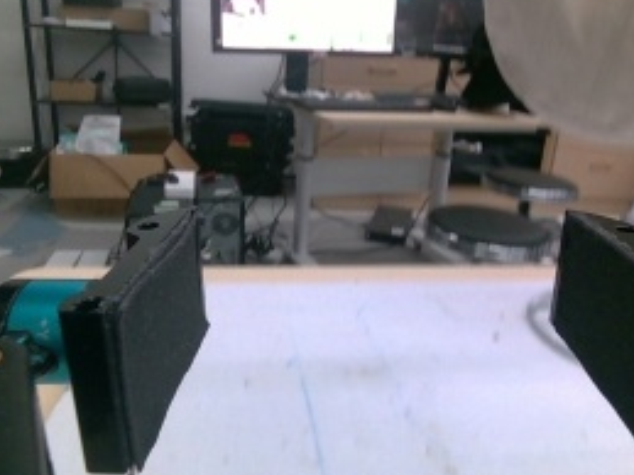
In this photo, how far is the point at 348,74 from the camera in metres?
2.513

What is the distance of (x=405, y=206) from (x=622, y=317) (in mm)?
2706

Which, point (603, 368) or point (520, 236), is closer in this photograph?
point (603, 368)

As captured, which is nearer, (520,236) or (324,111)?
(520,236)

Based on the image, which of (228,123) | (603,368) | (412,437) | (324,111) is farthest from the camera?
(228,123)

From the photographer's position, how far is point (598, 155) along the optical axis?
2.831 m

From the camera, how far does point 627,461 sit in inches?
10.62

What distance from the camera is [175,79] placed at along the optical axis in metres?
2.785

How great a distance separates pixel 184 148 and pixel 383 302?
100.03 inches

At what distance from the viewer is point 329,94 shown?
1.750 metres

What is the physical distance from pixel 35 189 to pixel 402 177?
1.911m

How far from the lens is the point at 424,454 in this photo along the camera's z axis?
266 mm

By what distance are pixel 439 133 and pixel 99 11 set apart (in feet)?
6.092

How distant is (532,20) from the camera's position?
26.5 cm

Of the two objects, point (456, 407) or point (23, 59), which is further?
point (23, 59)

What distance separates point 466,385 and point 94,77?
310.1 cm

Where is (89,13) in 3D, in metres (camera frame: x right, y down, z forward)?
(-1.158, -1.143, 2.679)

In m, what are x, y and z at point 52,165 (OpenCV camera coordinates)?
(-1.154, -0.317, 2.330)

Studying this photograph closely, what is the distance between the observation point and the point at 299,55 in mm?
1708

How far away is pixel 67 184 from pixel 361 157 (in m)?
1.312

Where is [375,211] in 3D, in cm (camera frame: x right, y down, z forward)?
(29.6, -13.1, 266.4)

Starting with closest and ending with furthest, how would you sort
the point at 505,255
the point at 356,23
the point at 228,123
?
1. the point at 505,255
2. the point at 356,23
3. the point at 228,123

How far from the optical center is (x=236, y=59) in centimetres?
294.1
